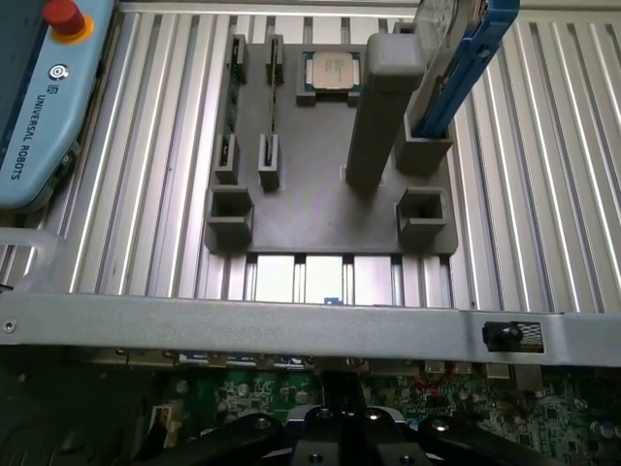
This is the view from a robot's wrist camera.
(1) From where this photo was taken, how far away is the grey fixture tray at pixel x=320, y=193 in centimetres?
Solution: 32.9
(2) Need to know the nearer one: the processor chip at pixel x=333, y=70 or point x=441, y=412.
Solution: point x=441, y=412
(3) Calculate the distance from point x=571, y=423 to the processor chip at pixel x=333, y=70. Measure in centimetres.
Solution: 33.6
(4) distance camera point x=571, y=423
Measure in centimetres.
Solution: 25.2
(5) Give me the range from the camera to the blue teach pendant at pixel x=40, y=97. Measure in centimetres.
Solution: 32.2
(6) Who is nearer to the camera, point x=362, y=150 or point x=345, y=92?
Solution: point x=362, y=150
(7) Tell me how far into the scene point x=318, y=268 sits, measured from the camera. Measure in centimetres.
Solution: 31.0
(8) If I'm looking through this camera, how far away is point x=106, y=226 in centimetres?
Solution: 32.2
